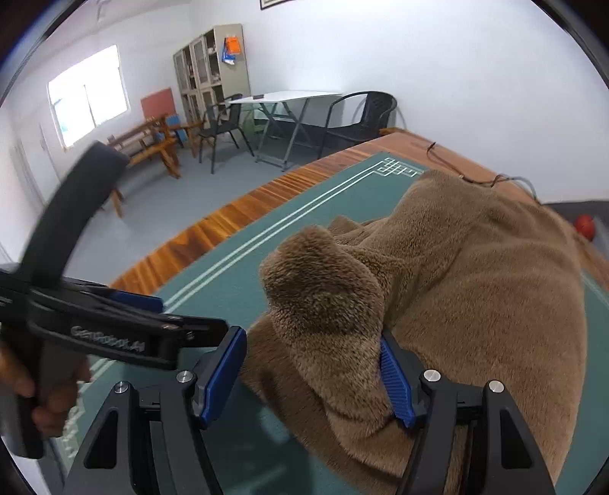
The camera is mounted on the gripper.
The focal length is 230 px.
Say the depth of pixel (220, 142). In mm, please. -> 2618 millimeters.
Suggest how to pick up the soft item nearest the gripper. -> Pinch a raised fold and lift gently.
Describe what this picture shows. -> A black gripper with blue pads reaches toward a fuzzy brown cloth on a green-topped table with a wooden edge, in a room with chairs, tables and a cabinet behind.
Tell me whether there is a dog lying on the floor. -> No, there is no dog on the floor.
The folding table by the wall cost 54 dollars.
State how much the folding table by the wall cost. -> The folding table cost 54 dollars.
